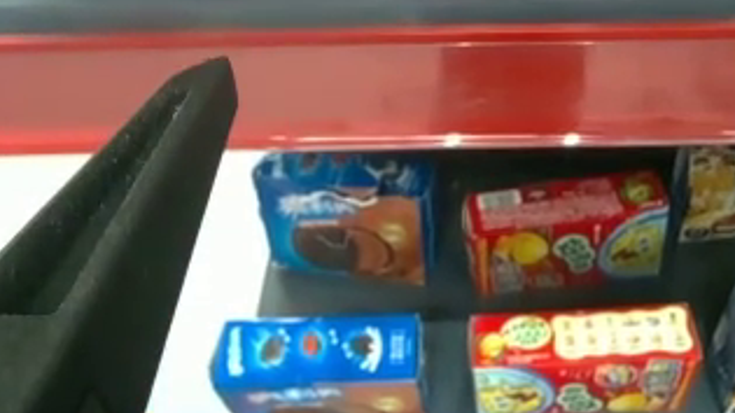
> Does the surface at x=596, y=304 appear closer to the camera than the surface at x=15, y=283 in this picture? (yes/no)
no
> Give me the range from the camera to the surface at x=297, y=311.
roughly 25.4 inches
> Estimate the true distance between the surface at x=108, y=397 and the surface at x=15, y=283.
roughly 0.6 inches
